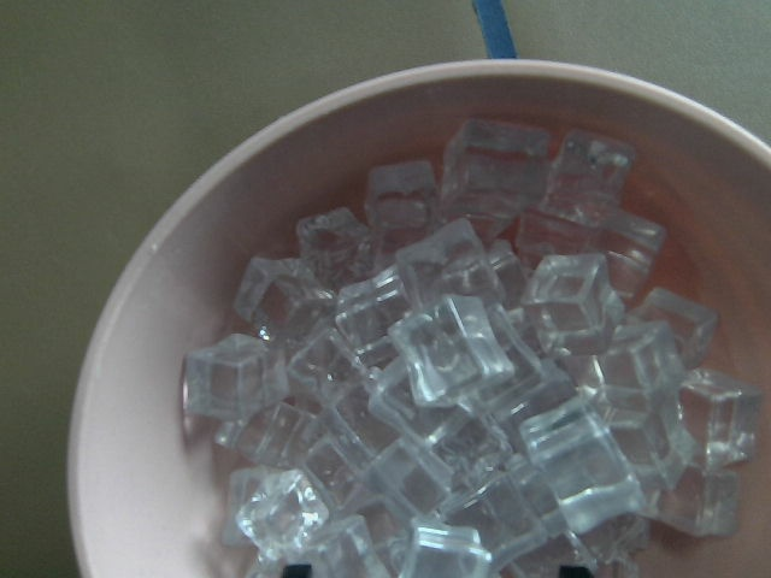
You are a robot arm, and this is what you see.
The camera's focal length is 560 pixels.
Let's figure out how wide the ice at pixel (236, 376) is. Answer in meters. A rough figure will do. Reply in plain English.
To fit around the ice at pixel (236, 376), the fingers should spread 0.03 m.

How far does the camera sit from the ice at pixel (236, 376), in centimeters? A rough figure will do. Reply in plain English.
The range from the camera to the ice at pixel (236, 376) is 17 cm.

